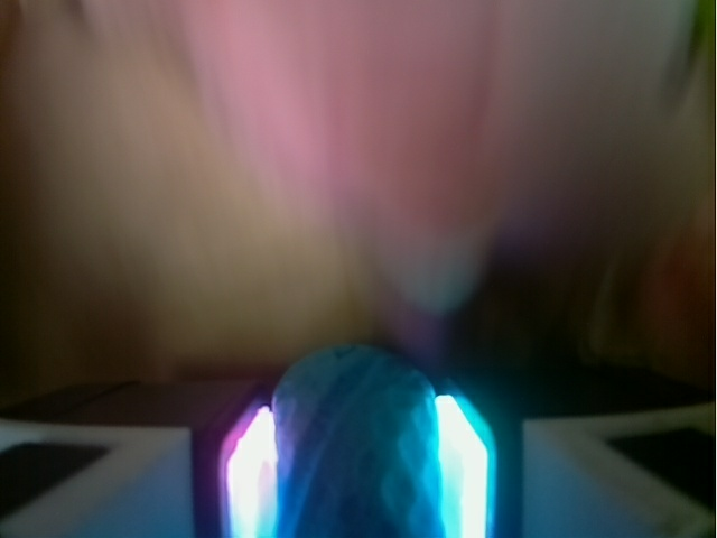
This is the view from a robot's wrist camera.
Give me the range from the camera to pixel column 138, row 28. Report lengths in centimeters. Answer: 7.3 cm.
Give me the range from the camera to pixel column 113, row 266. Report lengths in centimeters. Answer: 8.2 cm.
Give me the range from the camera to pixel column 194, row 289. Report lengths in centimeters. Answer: 8.1 cm.
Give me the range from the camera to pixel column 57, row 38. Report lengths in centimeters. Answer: 7.4 cm.
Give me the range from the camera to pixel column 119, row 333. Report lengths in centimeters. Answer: 8.5 cm.
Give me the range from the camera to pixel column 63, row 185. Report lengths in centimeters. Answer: 8.0 cm.
